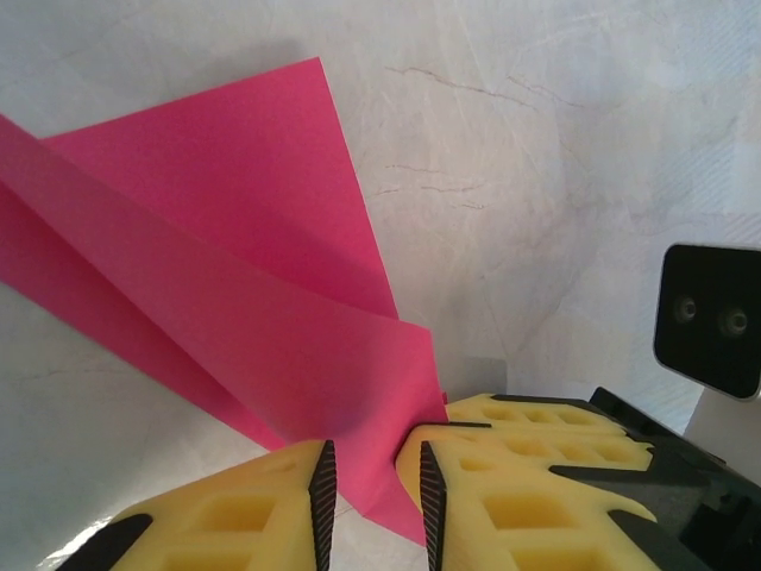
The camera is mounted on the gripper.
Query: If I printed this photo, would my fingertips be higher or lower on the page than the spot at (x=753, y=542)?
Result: higher
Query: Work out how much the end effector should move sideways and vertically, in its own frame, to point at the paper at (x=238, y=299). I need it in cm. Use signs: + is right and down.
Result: (-2.8, -2.9)
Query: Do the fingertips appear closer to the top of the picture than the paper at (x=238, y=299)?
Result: no
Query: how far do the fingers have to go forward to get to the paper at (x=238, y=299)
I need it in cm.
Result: 1.6
